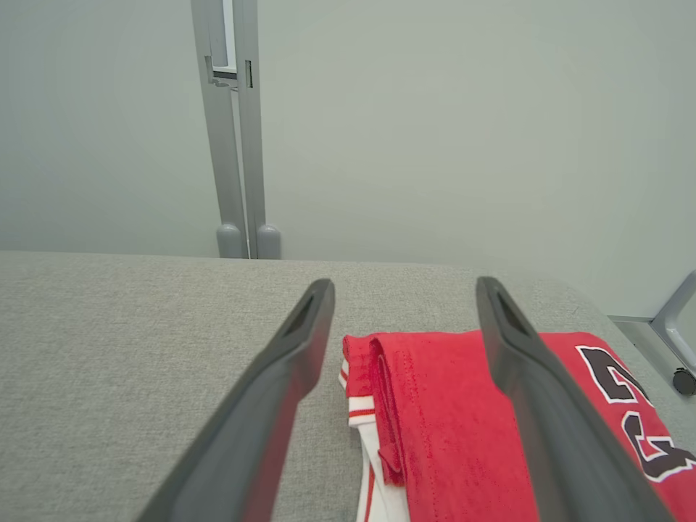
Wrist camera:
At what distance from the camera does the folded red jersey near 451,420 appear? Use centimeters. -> 18.6 cm
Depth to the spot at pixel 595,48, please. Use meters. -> 0.496 m
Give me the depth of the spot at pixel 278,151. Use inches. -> 22.8 in
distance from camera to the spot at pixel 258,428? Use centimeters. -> 6.8 cm
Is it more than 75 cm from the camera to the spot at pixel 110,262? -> no
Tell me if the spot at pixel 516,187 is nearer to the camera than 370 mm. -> no
